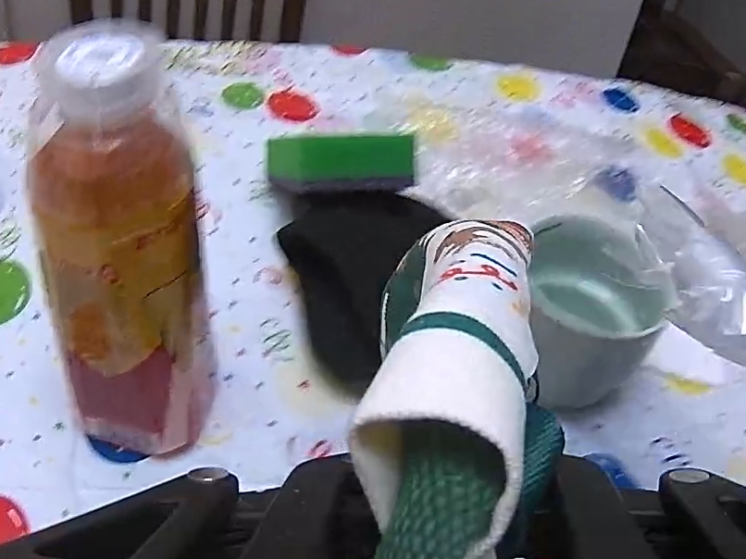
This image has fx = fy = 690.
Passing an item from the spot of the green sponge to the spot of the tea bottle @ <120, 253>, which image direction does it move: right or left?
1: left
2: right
1: left
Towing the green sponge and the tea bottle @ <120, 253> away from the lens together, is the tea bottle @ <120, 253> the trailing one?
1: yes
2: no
1: yes
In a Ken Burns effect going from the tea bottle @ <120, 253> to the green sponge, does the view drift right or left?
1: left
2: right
2: right
